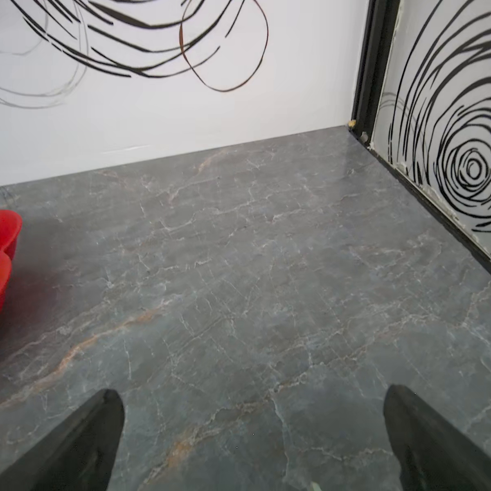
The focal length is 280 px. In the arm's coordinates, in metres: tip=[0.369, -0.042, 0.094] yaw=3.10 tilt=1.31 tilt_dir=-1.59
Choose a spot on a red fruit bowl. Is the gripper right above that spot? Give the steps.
Red fruit bowl: at (0, 222)
Spot straight below the gripper: (265, 466)
Gap right in the image ≈ -0.241 m
Gap up in the image ≈ 0.175 m
Image right, in the arm's axes = (cos(yaw), sin(yaw)) = (cos(3.10), sin(3.10)) = (-0.999, 0.042)
Image up, in the arm's axes = (-sin(yaw), cos(yaw)) = (-0.042, -0.999)
Move = gap right × image right + gap up × image up = -0.241 × (-0.999, 0.042) + 0.175 × (-0.042, -0.999) = (0.233, -0.185) m
New position = tip + move = (0.369, -0.042) + (0.233, -0.185) = (0.602, -0.227) m
Length of the move = √(0.233² + (-0.185)²) = 0.298 m
Lined up (within 0.02 m)? 0.298 ≥ 0.02, so no
